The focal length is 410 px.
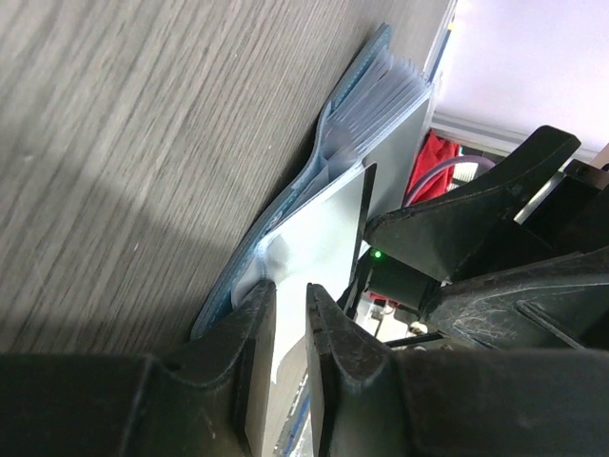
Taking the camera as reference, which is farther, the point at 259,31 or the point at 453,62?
the point at 453,62

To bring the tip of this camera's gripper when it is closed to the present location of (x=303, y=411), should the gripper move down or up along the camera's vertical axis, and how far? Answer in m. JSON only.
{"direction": "down", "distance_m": 0.151}

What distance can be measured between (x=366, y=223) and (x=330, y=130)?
5.7 cm

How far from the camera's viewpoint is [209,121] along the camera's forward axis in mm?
87

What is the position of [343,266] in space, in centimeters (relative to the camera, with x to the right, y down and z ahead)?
(1.8, 1.7, 18.5)

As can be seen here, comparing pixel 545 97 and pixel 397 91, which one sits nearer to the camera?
pixel 397 91

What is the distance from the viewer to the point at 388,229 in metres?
0.203

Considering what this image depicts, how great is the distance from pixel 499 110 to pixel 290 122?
54.5 centimetres

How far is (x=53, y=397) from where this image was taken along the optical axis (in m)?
0.031

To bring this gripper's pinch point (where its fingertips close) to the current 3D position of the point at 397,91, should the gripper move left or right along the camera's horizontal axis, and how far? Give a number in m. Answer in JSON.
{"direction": "right", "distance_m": 0.045}

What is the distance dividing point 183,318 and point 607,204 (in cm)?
19.8

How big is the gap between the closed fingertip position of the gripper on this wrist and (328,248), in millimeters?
26

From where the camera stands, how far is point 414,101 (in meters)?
0.164

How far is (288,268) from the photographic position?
151 millimetres

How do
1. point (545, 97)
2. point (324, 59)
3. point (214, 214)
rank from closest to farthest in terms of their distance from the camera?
point (214, 214)
point (324, 59)
point (545, 97)

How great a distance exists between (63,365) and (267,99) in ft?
0.295

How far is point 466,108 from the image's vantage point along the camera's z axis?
600mm

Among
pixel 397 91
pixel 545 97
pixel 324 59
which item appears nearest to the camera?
pixel 324 59

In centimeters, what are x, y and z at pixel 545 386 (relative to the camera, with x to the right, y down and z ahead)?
(1.9, 1.2, 3.2)

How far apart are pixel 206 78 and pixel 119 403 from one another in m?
0.066

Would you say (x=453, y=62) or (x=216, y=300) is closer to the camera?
(x=216, y=300)

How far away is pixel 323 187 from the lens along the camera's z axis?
146mm

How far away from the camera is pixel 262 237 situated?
0.129 meters

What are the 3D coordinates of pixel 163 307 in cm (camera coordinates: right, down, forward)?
(-3.3, 1.8, 9.4)

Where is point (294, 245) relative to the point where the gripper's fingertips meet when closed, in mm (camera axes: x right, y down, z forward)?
(3, -13, -3)

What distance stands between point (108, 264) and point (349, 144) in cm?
10.2

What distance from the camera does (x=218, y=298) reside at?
0.117 meters
